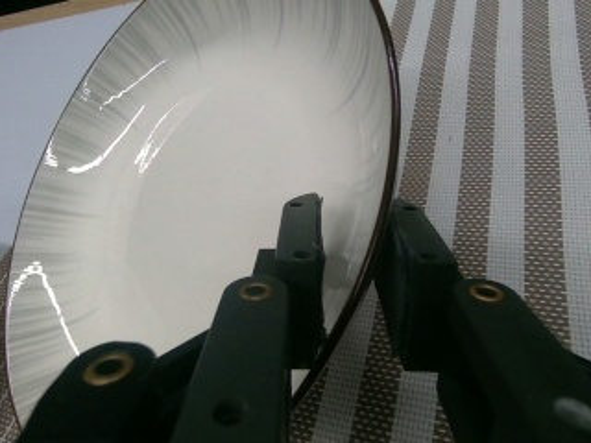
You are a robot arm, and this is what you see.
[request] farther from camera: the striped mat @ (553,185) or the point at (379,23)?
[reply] the striped mat @ (553,185)
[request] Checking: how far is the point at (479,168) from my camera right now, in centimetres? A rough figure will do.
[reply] It's 15 cm away.
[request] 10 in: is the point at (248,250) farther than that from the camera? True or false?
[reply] false
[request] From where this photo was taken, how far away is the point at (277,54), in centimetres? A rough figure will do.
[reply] The point at (277,54) sits about 14 cm away.
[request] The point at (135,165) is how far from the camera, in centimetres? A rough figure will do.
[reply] It's 19 cm away.
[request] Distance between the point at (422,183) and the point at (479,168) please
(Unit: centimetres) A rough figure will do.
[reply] Approximately 2 cm.
